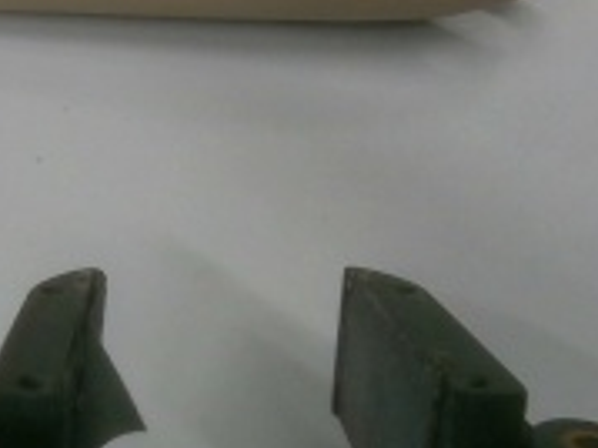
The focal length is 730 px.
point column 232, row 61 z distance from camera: 6.2 inches
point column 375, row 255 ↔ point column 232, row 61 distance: 2.0 inches
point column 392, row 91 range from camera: 6.1 inches
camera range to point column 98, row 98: 6.1 inches
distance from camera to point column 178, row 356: 5.3 inches
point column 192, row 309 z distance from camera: 5.4 inches
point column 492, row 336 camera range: 5.4 inches
